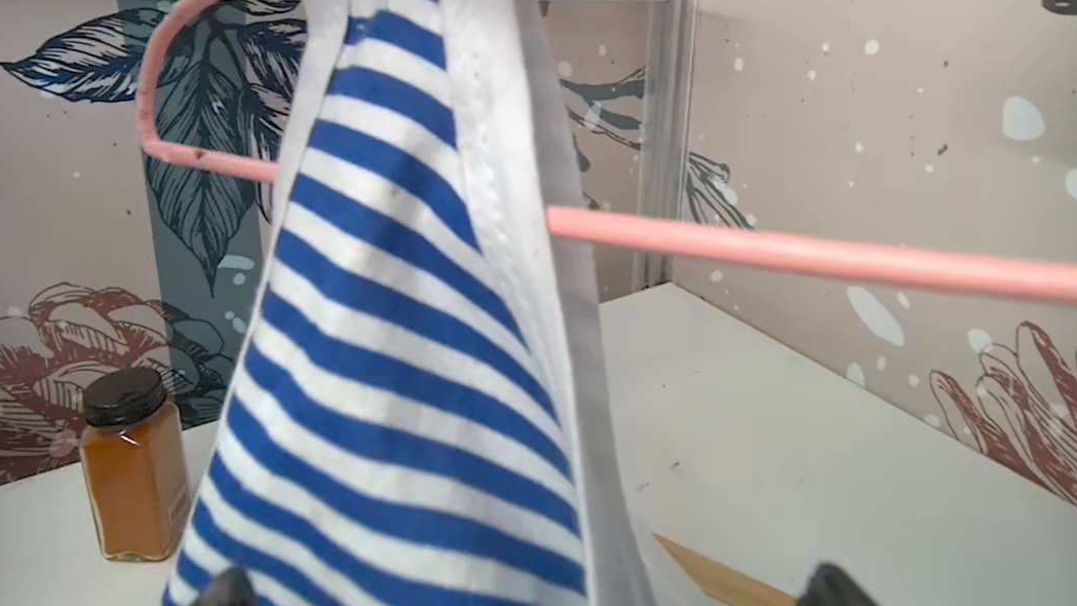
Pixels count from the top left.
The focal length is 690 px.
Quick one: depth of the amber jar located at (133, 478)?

In this image, the depth of the amber jar located at (133, 478) is roughly 412 mm.

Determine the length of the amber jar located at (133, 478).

The estimated length of the amber jar located at (133, 478) is 113 mm.

